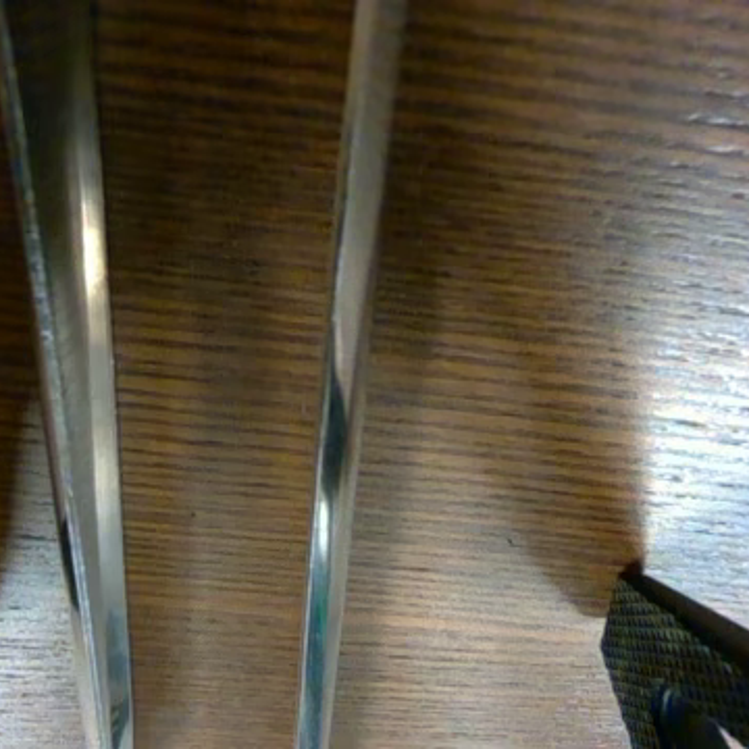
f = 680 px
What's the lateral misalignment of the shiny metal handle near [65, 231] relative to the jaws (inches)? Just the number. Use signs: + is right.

-0.8

